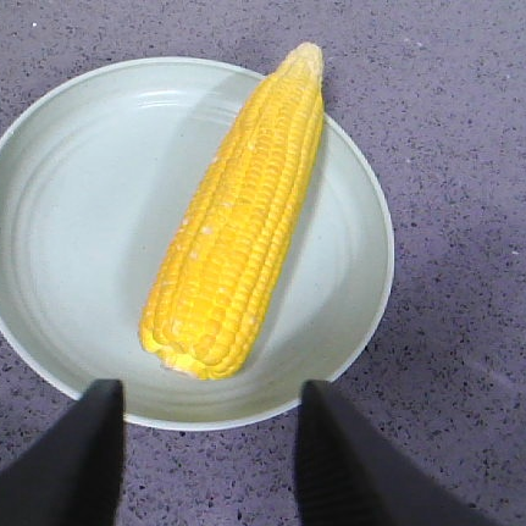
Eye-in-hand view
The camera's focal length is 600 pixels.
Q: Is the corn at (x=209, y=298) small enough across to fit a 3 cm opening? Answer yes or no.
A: No.
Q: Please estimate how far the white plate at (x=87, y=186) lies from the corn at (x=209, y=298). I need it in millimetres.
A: Roughly 102 mm.
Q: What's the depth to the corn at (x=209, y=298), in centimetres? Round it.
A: Roughly 24 cm.
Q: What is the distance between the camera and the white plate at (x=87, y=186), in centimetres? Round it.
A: Roughly 30 cm.
